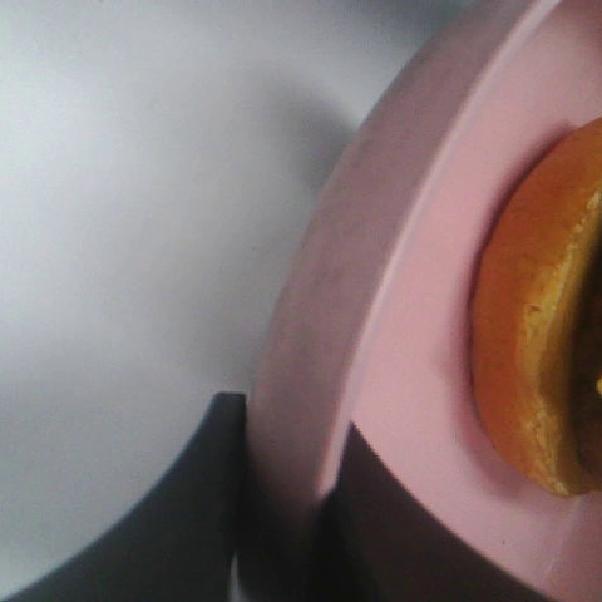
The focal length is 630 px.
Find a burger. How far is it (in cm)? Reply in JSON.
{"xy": [548, 339], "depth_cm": 14.1}
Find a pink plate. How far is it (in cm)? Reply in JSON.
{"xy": [398, 326], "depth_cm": 14.0}
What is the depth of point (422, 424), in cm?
15.1
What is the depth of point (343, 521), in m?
0.077
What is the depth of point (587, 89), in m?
0.155
